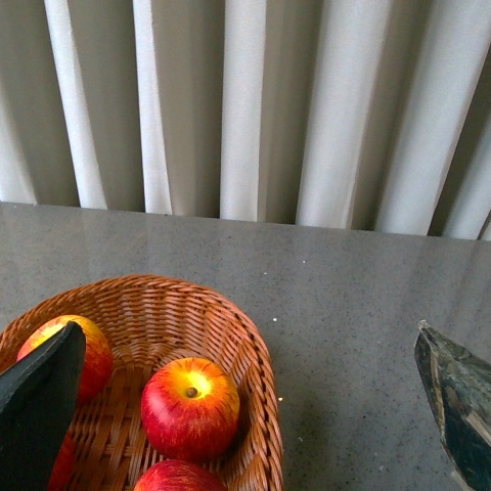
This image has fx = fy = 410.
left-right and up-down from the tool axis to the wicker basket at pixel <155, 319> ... left 0.06 metres, down 0.20 metres
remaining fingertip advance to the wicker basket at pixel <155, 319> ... 0.25 metres
